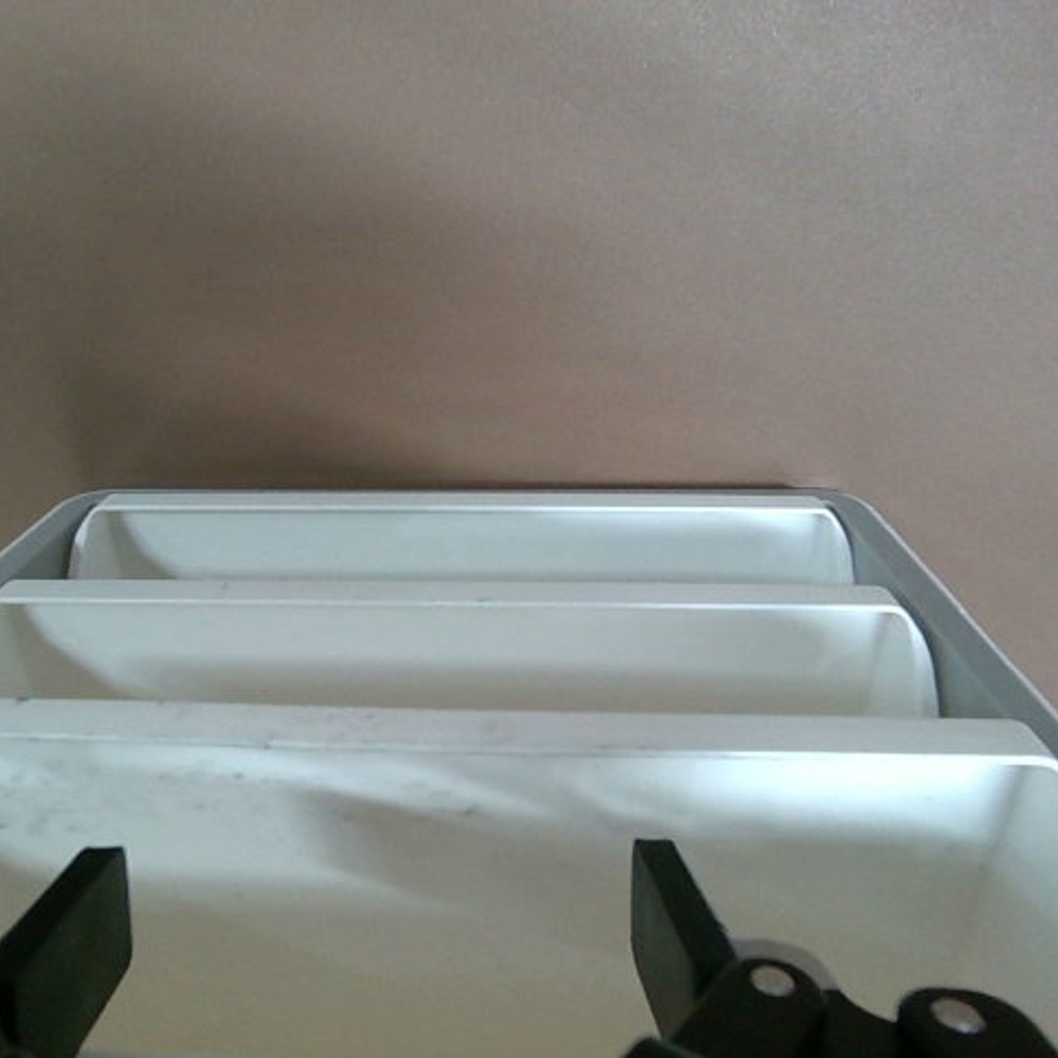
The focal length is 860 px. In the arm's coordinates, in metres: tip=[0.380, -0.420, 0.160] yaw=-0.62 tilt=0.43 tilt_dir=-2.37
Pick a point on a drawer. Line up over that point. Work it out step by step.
Drawer: at (435, 847)
Where the gripper would land: (391, 820)
Offset right in the picture ~ 0.008 m
Offset up in the picture ~ -0.006 m
Picture right, in the arm's axes = (cos(yaw), sin(yaw)) = (cos(-0.62), sin(-0.62)) = (0.814, -0.581)
Picture up, in the arm's axes = (-sin(yaw), cos(yaw)) = (0.581, 0.814)
Move = offset right * picture right + offset up * picture up = 0.008 * (0.814, -0.581) + (-0.006) * (0.581, 0.814) = (0.003, -0.010) m
Target = tip + move = (0.380, -0.420) + (0.003, -0.010) = (0.383, -0.430) m
Distance to move = sqrt(0.003**2 + (-0.010)**2) = 0.010 m
Lined up to begin with (within 0.02 m)? 0.010 < 0.02, so yes
